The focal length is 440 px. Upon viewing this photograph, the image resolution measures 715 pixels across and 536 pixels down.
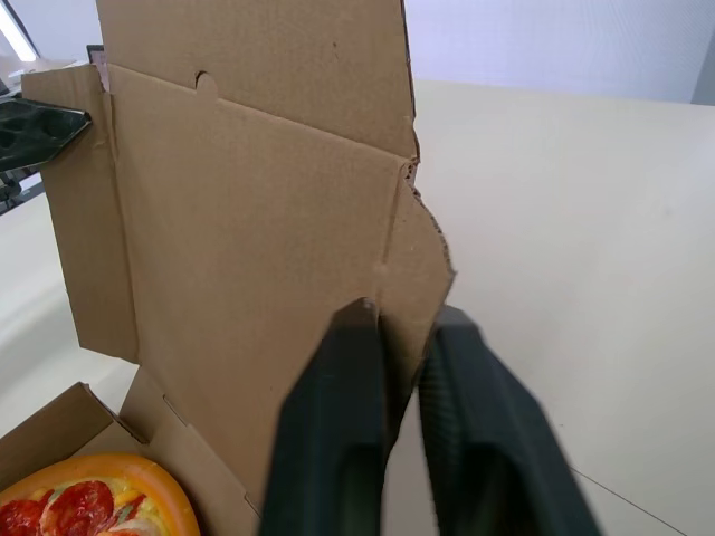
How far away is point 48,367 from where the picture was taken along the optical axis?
0.350m

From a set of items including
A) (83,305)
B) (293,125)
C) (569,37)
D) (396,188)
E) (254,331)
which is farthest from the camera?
(569,37)

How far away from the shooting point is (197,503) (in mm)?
230

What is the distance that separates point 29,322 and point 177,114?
36.1 centimetres

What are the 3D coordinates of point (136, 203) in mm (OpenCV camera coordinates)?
(-104, -32, 206)

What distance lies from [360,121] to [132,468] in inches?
9.33

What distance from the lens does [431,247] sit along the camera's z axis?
0.076m

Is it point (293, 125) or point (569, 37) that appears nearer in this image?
point (293, 125)

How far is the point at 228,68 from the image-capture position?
0.122 meters

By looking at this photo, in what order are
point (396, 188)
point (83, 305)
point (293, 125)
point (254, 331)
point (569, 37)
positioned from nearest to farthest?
point (396, 188) < point (293, 125) < point (254, 331) < point (83, 305) < point (569, 37)

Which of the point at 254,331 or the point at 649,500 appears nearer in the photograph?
the point at 254,331

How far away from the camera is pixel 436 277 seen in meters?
0.075

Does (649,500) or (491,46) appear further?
(491,46)

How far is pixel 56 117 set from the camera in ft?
0.644

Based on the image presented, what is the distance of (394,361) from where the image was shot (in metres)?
0.084

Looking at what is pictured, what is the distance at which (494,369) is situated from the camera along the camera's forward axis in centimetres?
6.8

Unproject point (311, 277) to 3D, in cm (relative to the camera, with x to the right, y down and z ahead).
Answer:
(-1.2, 0.1, 11.5)

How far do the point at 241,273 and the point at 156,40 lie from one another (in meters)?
0.087

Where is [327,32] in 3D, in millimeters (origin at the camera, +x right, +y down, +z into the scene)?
(-6, -49, 89)

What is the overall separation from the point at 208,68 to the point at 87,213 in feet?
0.439

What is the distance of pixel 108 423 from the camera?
10.92 inches

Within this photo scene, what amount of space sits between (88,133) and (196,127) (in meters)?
0.094

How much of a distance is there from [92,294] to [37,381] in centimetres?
16.1
